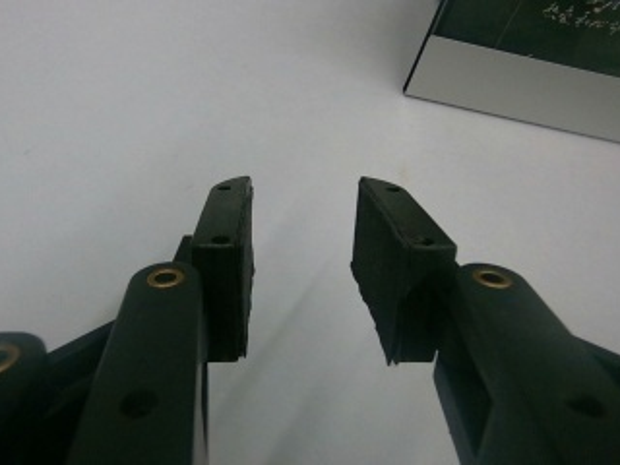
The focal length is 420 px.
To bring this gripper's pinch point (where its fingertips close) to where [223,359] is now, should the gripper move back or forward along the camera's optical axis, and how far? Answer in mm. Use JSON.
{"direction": "back", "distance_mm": 22}

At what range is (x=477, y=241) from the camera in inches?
6.97

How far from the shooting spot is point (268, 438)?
0.126 metres

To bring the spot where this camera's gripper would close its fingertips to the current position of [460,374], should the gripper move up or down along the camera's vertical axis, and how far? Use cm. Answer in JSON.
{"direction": "down", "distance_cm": 2.8}

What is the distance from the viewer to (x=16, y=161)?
152mm

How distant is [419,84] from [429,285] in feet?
0.502

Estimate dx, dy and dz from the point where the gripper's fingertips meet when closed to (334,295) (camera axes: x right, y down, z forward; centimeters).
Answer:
(1.2, 2.7, 4.5)

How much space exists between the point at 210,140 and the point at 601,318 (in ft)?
0.562

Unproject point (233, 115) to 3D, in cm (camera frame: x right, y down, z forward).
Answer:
(-3.4, -5.2, 18.4)

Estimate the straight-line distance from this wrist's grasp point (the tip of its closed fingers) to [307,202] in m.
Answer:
0.062

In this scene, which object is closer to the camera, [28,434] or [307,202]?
[28,434]

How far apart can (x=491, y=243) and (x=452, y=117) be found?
6.9cm

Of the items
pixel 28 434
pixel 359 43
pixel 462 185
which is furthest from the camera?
pixel 359 43

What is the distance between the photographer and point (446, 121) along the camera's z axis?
0.208 m

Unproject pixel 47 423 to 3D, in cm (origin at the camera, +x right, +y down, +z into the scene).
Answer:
(-3.7, 2.7, 5.6)

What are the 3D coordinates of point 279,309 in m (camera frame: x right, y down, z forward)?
(-0.011, 0.027, 0.146)

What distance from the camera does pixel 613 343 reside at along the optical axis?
16.6 centimetres

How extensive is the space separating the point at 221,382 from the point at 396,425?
5.7 centimetres

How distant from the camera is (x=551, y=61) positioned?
193 mm

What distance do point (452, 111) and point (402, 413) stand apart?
145 millimetres

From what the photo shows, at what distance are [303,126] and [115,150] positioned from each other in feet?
0.263

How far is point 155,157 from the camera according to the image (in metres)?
0.165

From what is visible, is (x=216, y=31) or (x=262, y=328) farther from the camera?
(x=216, y=31)

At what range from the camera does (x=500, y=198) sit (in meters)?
0.191

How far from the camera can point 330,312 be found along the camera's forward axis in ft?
0.490

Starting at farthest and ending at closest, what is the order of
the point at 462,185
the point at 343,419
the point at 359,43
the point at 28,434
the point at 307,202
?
the point at 359,43 > the point at 462,185 > the point at 307,202 > the point at 343,419 > the point at 28,434

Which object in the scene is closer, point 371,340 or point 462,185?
point 371,340
